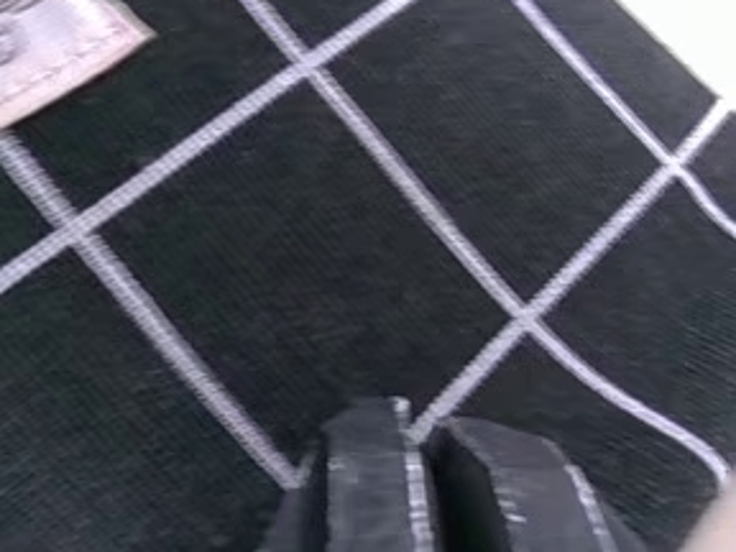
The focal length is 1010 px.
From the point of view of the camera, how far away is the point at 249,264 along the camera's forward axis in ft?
0.351

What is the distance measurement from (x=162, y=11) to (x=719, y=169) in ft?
0.260

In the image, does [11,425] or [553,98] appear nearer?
[11,425]

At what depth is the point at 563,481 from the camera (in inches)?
3.06

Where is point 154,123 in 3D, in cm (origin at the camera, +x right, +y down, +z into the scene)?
(-2.3, -1.6, 10.9)

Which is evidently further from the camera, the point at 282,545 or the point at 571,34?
the point at 571,34

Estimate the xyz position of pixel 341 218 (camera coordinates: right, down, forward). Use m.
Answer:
(-0.003, -0.006, 0.114)

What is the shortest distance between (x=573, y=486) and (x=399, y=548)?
0.61 inches

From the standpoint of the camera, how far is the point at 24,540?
0.279 ft

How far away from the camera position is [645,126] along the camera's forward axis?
0.141 m

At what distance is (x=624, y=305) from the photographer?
0.409ft

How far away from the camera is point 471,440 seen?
0.290 feet

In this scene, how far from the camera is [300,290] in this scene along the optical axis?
108 mm

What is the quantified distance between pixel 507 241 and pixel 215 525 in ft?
0.166

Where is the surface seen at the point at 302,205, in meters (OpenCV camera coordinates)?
(-0.007, -0.008, 0.113)

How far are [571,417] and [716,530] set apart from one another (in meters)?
0.025

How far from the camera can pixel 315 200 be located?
114 millimetres

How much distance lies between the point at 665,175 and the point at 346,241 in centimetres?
5.1

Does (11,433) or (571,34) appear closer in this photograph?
(11,433)

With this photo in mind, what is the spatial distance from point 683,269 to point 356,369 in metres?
0.050

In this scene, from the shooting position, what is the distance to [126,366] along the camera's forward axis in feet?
0.316
